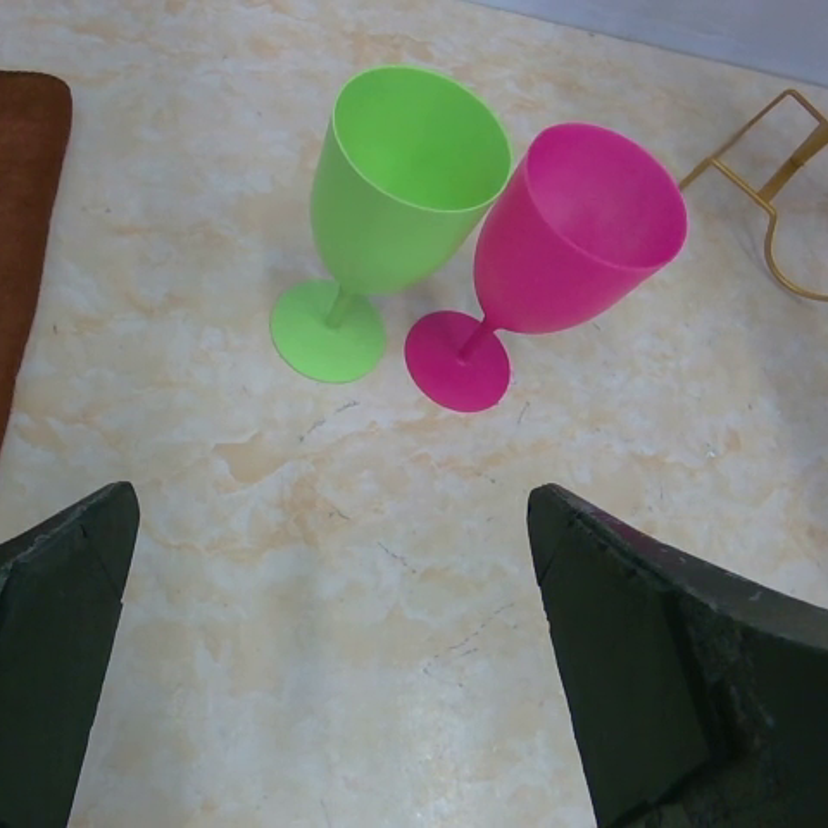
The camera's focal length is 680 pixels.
<question>The stem near (464, 357) is how far from the camera? Round it.</question>
<answer>44 cm.</answer>
<question>does the gripper need to shift left to line up with the stem near (464, 357)
Answer yes or no.</question>
<answer>No.</answer>
